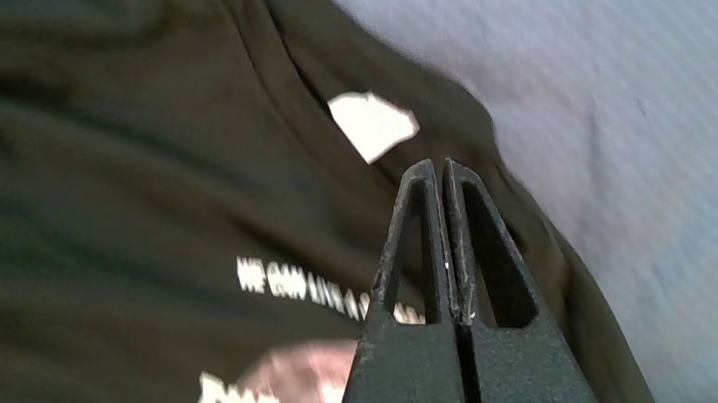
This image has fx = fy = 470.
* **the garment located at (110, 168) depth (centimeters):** 19.5
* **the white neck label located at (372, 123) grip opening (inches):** 1.0
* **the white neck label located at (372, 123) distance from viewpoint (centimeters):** 21.3
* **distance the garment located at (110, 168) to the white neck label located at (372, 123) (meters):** 0.111
